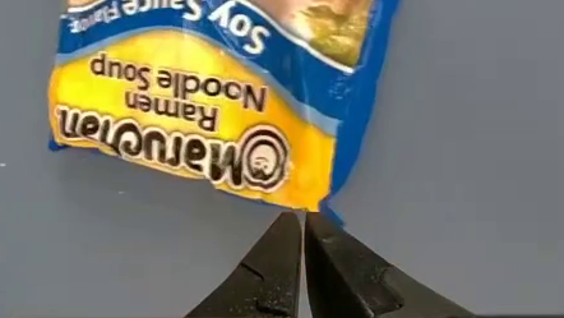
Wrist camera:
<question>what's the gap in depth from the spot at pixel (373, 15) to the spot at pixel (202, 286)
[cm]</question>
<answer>Looks like 5.1cm.</answer>
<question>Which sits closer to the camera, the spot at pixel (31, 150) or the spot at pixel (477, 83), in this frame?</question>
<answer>the spot at pixel (477, 83)</answer>
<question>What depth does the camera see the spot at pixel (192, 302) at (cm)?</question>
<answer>Close to 18.6cm.</answer>
